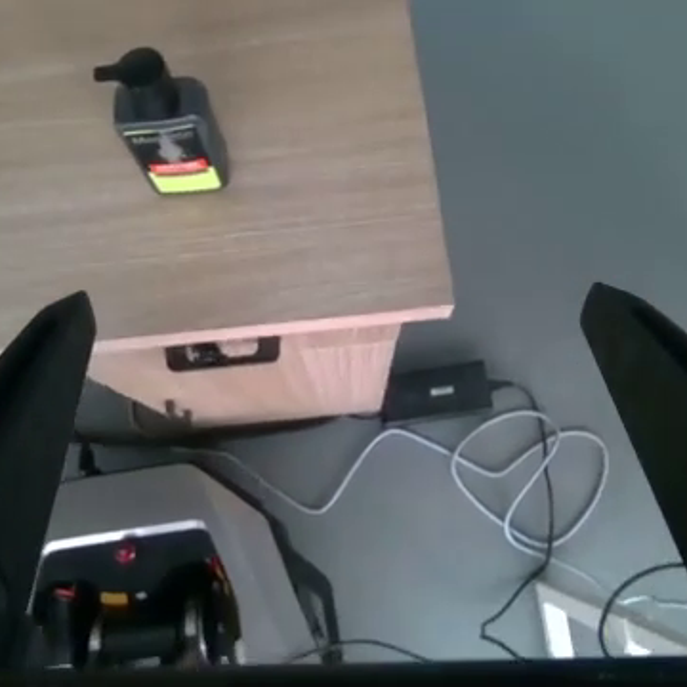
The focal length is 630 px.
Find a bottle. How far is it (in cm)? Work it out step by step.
Position in the image: (166, 126)
Edges: (124, 142), (208, 105)
Size in pixels = √((208 − 124)² + (142 − 105)²) = 92 px
Physical size ≈ 6.3 cm
Depth = focal length × physical size / size in pixels = 630 × 6.3 / 92 = 43.1 cm
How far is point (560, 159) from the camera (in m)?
1.268
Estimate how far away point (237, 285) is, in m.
0.483
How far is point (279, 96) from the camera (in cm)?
52.1
